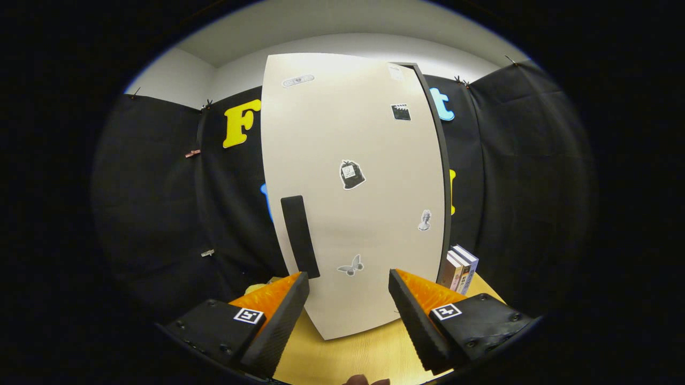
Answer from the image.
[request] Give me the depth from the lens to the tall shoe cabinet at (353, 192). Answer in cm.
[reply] ~30.3 cm
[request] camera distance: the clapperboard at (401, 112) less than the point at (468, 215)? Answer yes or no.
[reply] yes
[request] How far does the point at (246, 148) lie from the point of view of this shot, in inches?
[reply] ~32.3 in
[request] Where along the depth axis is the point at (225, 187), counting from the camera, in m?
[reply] ~0.821 m
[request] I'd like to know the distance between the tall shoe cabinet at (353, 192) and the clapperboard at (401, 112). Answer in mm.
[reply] ~219 mm
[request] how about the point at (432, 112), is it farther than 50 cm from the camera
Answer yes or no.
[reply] no
